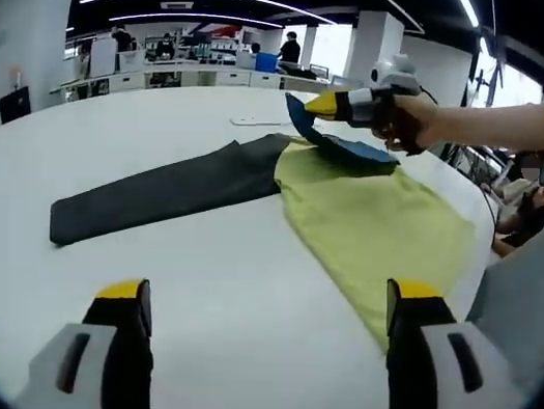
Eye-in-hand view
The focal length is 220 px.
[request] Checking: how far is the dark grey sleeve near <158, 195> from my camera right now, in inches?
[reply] 9.7 in.
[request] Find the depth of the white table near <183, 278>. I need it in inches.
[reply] 6.7 in.
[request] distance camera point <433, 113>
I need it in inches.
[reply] 9.1 in.
